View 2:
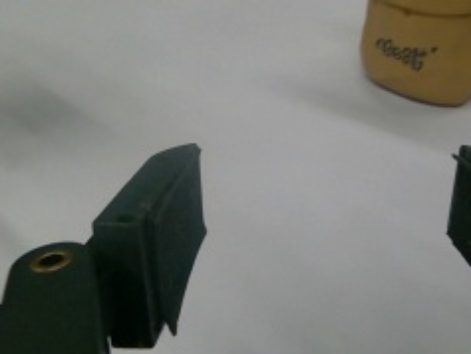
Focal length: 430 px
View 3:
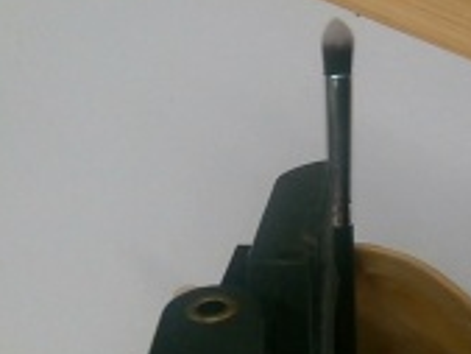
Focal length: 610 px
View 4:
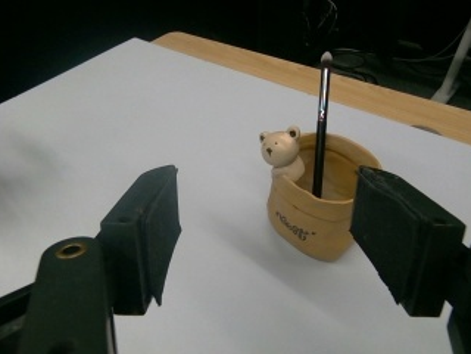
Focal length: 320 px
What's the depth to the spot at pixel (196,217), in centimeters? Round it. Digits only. 31
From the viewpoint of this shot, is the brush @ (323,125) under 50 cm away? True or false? True
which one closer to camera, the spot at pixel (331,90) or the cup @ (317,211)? cup @ (317,211)
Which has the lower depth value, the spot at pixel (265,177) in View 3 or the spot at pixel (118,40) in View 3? spot at pixel (265,177) in View 3
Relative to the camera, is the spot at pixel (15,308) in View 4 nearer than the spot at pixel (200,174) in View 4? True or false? True
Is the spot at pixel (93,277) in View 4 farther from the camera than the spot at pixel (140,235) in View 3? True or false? False
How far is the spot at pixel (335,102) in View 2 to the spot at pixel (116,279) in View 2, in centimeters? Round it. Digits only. 22
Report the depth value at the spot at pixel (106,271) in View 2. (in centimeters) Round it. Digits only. 7
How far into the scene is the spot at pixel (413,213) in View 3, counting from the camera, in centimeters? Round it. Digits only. 26
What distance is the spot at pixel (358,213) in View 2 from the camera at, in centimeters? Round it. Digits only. 20
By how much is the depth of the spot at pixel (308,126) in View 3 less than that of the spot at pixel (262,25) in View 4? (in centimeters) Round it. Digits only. 121
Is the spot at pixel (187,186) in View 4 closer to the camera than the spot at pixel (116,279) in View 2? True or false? False
